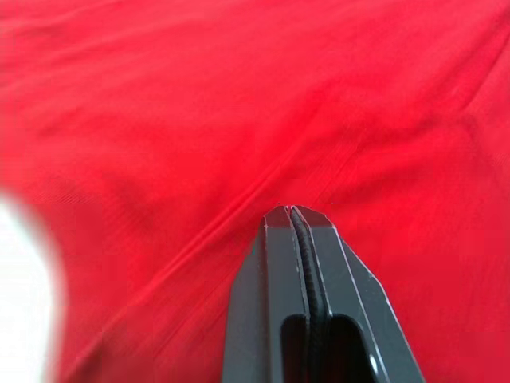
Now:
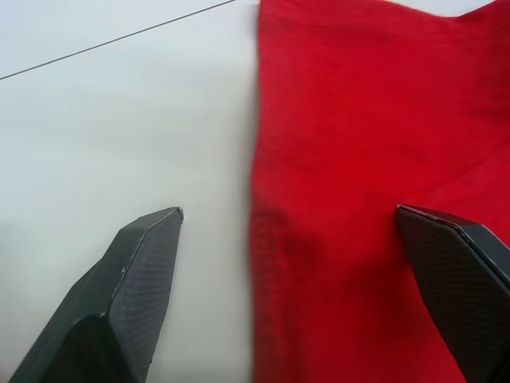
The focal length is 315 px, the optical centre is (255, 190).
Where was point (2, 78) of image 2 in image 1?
out of view
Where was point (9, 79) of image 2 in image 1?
out of view
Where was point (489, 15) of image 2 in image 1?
out of view
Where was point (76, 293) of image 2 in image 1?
on the gripper
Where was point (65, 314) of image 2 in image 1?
on the gripper
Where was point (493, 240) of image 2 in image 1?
on the gripper
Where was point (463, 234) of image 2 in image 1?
on the gripper
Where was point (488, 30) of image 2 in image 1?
out of view
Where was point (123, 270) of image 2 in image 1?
on the gripper
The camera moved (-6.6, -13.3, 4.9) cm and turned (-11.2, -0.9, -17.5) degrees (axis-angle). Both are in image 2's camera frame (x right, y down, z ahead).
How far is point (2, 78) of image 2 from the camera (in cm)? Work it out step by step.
Match in image 1: out of view, so can't triangulate
Estimated depth: about 13.0 cm
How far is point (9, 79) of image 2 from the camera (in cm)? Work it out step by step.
Match in image 1: out of view, so can't triangulate
Estimated depth: about 13.0 cm
